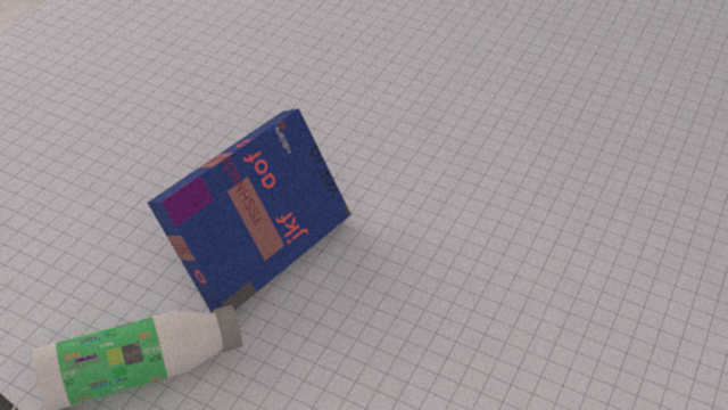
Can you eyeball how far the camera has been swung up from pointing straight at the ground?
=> 46 deg
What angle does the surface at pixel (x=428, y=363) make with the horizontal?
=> 0 deg
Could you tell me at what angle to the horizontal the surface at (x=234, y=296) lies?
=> 56 deg
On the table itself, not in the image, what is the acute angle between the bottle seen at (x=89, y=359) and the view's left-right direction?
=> 21 deg
